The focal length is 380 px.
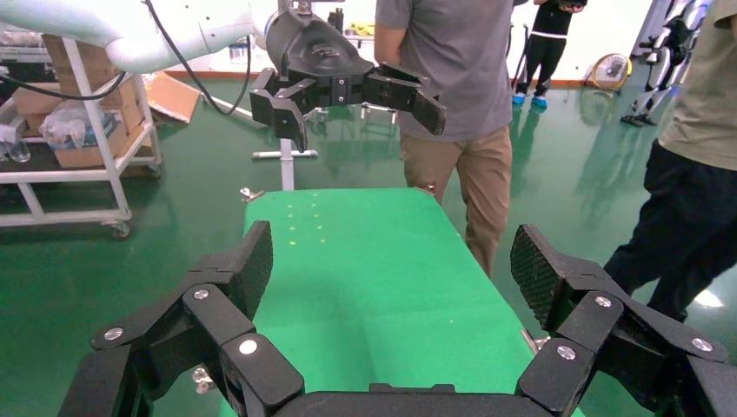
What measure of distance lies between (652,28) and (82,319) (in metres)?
5.40

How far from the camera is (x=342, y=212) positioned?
1080 mm

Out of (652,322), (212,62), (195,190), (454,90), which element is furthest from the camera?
(212,62)

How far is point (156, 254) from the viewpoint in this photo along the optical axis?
1646 mm

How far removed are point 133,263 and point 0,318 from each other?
43.7 centimetres

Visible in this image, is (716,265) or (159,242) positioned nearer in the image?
(716,265)

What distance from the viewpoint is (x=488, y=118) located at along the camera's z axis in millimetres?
1060

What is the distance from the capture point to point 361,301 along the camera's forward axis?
0.80m

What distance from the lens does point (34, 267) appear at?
5.159ft

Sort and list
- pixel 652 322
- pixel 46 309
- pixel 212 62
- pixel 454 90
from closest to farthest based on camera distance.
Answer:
1. pixel 652 322
2. pixel 454 90
3. pixel 46 309
4. pixel 212 62

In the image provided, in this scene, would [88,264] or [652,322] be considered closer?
[652,322]

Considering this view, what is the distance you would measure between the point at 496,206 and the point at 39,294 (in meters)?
1.73

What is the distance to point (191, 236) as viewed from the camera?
174.8cm

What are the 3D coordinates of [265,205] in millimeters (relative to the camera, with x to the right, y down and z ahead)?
(-311, -21, 1116)

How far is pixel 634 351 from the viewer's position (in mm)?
92

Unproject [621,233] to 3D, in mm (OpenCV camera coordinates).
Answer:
(1376, 113, 2063)

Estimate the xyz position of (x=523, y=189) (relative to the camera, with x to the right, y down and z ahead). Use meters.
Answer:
(0.991, -0.149, 2.457)

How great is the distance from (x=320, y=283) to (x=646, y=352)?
30.72 inches

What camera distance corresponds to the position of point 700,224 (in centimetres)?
107.5

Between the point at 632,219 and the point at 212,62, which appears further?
the point at 212,62

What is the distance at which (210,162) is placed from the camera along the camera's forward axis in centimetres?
237.8

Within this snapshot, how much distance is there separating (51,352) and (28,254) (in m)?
0.66

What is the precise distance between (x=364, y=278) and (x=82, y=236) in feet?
5.22
